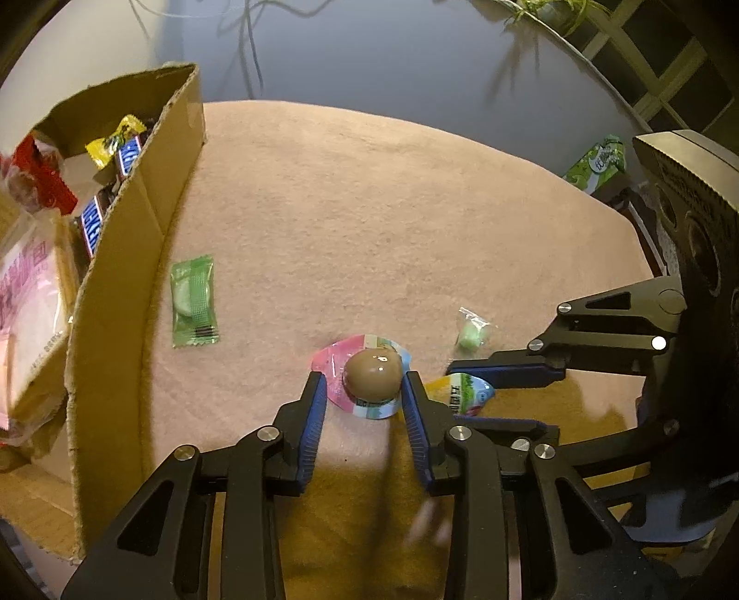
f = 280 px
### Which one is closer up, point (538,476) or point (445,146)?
Pretty sure it's point (538,476).

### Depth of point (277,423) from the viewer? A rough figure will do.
About 84mm from the camera.

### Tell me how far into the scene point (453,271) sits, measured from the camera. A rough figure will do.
Estimated at 166mm.

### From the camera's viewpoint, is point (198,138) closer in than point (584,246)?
yes

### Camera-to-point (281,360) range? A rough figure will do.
Looks like 124mm.

